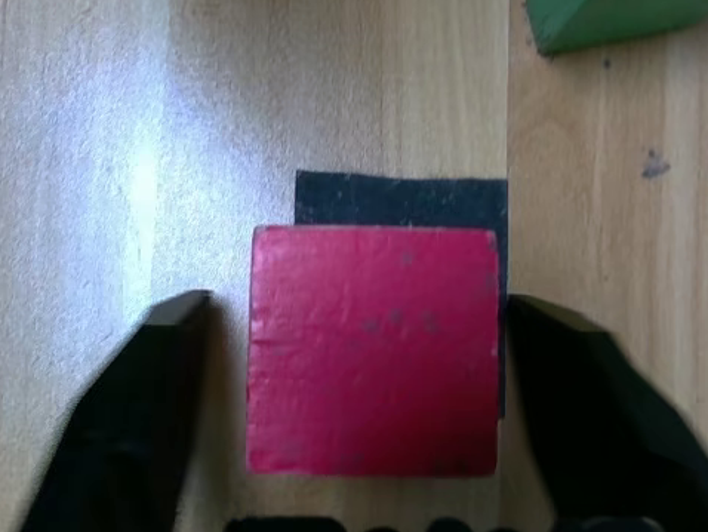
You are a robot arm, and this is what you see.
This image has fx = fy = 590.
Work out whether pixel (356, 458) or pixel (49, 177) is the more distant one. Pixel (49, 177)
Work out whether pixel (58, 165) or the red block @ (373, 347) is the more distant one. Pixel (58, 165)
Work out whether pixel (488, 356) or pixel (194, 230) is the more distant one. Pixel (194, 230)
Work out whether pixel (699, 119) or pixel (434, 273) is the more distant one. Pixel (699, 119)
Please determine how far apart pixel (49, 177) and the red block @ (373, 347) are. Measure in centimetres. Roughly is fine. 9 centimetres
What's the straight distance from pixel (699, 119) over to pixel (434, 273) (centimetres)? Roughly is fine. 9 centimetres
